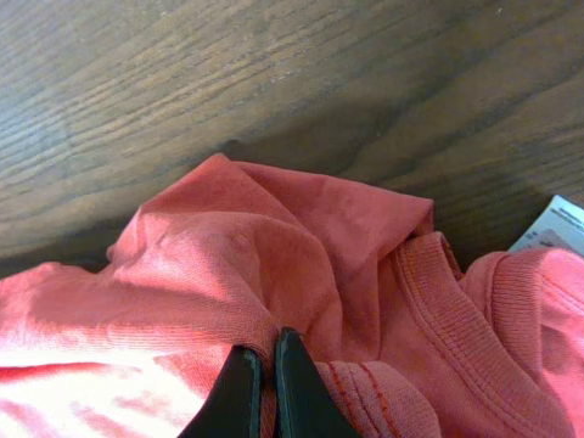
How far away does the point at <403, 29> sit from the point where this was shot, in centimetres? About 18 cm
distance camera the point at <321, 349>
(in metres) About 0.15 m
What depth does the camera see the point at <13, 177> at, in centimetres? About 26 cm
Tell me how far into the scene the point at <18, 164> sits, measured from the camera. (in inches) About 10 in
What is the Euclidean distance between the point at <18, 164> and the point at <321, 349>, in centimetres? About 24 cm
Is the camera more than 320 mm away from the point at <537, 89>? No
